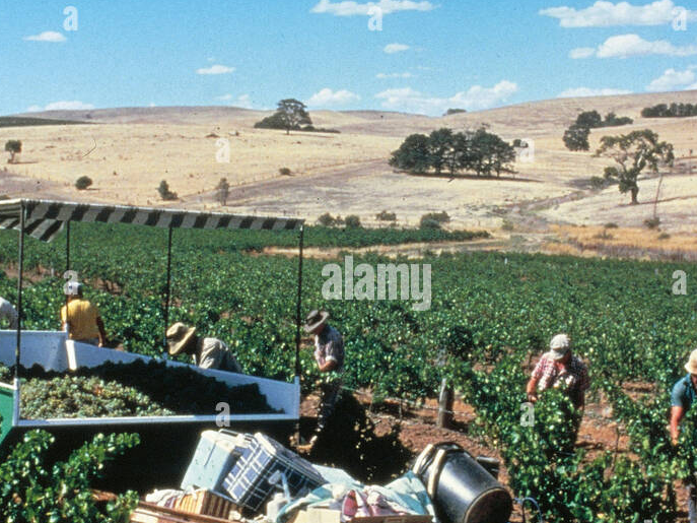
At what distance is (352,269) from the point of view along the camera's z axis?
122 feet

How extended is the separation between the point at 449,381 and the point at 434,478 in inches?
265

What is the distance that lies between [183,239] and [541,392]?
44.6 metres

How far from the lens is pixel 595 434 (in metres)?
14.0

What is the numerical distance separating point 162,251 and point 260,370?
95.6ft

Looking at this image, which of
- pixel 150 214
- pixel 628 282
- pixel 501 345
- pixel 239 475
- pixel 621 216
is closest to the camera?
pixel 239 475

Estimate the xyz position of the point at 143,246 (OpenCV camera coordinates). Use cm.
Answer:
(-846, -61, 4419)

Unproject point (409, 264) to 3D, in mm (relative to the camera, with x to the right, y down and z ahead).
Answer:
(2205, 117, 38374)

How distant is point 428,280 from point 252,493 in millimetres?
22439

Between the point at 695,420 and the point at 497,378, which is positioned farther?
the point at 497,378

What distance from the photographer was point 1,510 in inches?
206

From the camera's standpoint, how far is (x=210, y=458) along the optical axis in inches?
257

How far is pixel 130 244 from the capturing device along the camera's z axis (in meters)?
45.2

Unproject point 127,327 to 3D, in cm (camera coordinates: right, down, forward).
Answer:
(-311, 93, 1498)

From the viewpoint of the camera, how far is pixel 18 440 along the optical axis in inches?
281

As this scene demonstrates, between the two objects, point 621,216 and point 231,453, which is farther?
point 621,216

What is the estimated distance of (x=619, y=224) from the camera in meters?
67.6

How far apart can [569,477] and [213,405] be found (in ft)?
10.5

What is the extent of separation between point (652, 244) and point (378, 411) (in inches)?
1790

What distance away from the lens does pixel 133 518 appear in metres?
6.15

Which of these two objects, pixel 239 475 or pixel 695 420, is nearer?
pixel 239 475

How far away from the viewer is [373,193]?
80108mm

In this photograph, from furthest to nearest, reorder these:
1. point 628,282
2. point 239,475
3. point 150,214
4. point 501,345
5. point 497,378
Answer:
point 628,282
point 501,345
point 497,378
point 150,214
point 239,475
